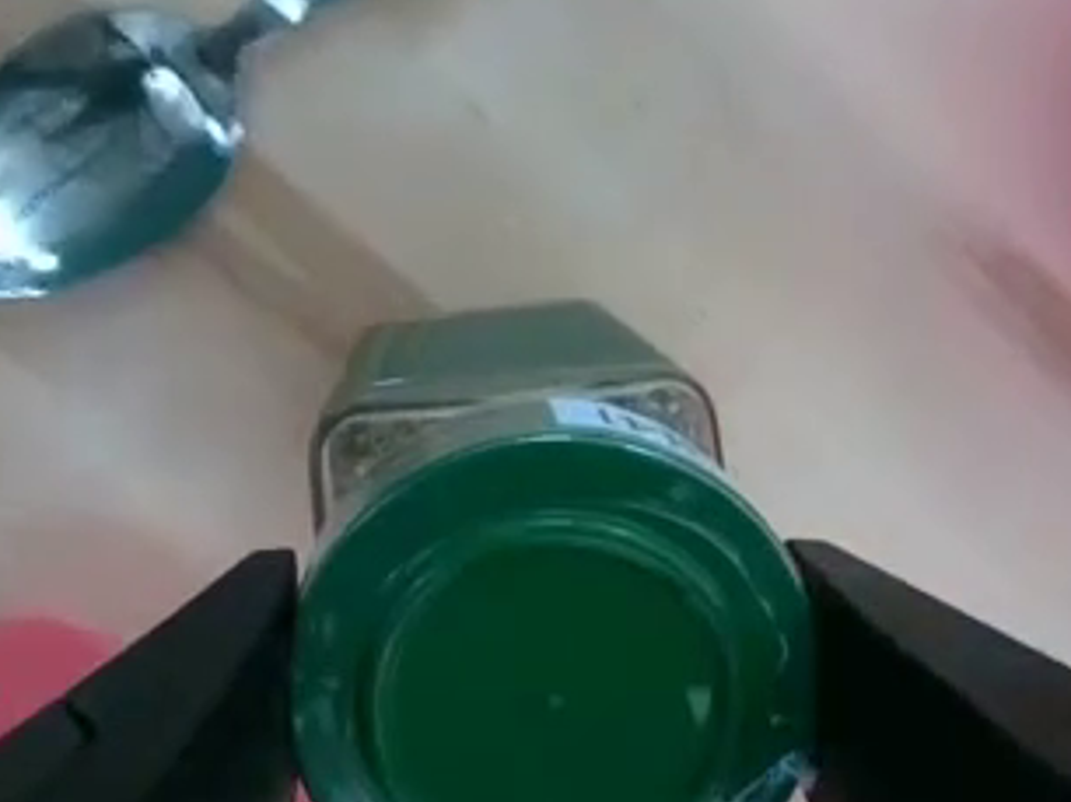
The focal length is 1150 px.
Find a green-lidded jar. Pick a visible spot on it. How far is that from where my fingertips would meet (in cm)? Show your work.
Where the fingertips would meet: at (563, 609), depth ≈ 10.9 cm
Green-lidded jar: at (554, 674), depth ≈ 9.3 cm
Forward = object depth − fingertip depth = 9.3 − 10.9 = -1.6 cm
Right of the fingertips ≈ -0.2 cm
Down from the fingertips ≈ 0.3 cm
Straight-line distance = √(forward² + right² + down²) = √((-1.6)² + (-0.2)² + 0.3²) = 1.6 cm
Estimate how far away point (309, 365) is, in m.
0.21
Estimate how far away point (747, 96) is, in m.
0.20
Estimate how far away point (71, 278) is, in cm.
18.9
